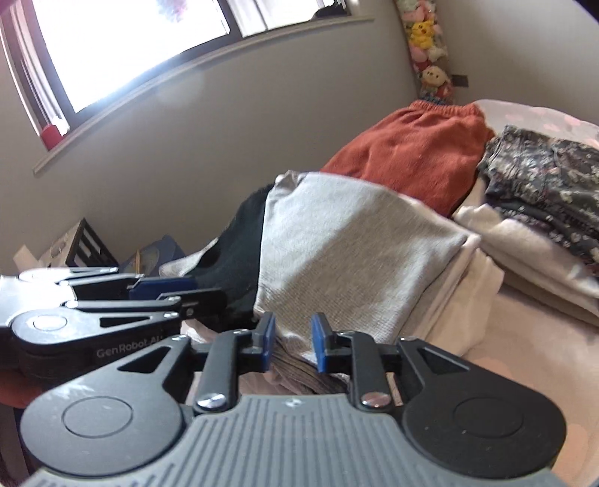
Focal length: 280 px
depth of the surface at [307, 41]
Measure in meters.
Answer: 1.112 meters
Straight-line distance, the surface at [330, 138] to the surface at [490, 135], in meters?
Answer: 1.129 meters
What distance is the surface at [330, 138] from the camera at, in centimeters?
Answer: 141.6 centimeters
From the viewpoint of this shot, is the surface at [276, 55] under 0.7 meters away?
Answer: no
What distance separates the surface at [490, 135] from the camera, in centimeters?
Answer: 37.3 centimeters
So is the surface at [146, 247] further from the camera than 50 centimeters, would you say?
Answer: yes
